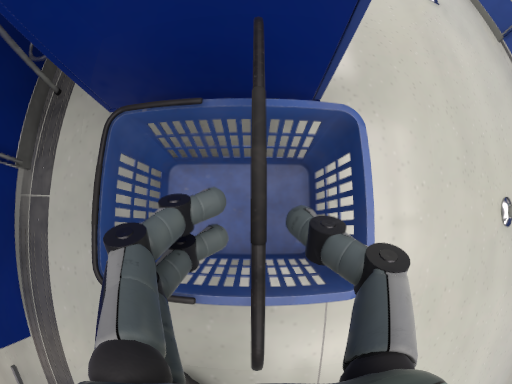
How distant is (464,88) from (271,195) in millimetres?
987

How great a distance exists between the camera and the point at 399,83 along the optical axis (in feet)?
1.947

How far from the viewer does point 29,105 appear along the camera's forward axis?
0.491 m

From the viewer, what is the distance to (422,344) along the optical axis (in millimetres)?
471

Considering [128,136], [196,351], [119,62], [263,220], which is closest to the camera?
[263,220]

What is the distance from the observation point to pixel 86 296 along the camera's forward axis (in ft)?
1.588

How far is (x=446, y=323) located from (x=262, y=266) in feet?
2.759

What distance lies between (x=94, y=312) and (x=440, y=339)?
1.113 metres

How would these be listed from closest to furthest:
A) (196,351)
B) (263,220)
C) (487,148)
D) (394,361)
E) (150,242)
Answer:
(394,361)
(150,242)
(263,220)
(196,351)
(487,148)

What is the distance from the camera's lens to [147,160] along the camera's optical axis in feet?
1.426

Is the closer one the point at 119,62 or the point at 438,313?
the point at 119,62

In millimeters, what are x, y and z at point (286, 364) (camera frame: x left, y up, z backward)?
(-80, -452, -471)

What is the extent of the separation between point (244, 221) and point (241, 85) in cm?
29.7

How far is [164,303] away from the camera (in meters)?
0.076

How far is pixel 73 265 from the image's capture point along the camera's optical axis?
0.496 metres

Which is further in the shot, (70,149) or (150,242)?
(70,149)

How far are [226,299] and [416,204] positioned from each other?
57.1cm

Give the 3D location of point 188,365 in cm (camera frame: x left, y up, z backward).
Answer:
(18.1, -46.6, -46.5)

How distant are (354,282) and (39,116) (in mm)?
1052

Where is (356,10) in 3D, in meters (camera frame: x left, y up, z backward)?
(-0.128, 0.231, -0.203)

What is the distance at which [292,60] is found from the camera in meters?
0.321

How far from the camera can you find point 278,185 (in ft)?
1.751

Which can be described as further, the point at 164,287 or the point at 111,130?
the point at 111,130
